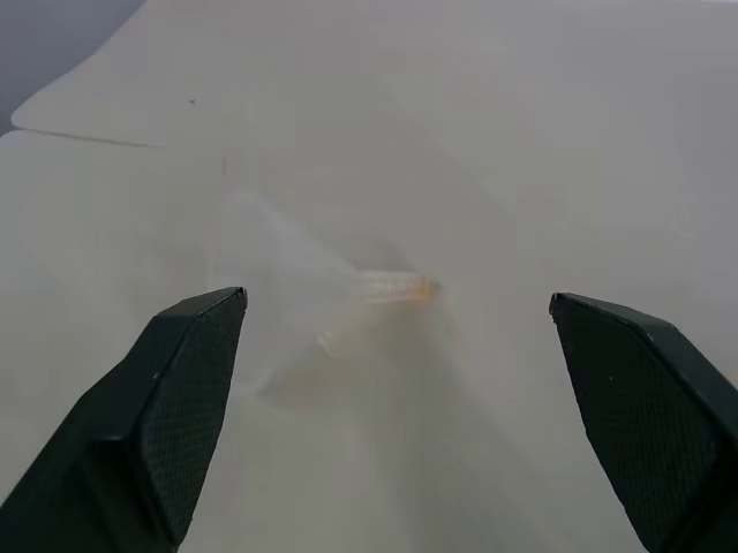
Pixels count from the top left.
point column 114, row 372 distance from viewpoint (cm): 6.4
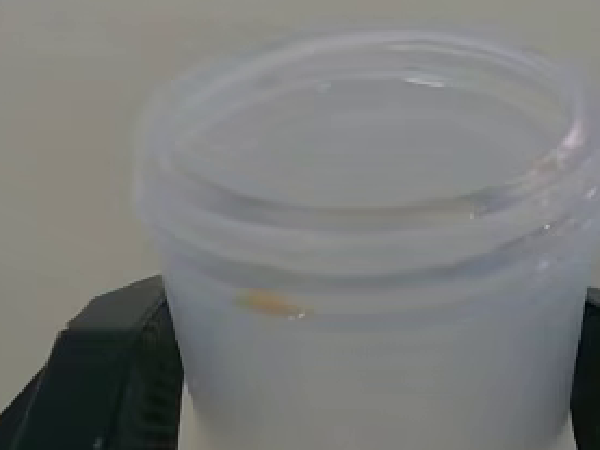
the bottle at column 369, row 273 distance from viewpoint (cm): 7.6
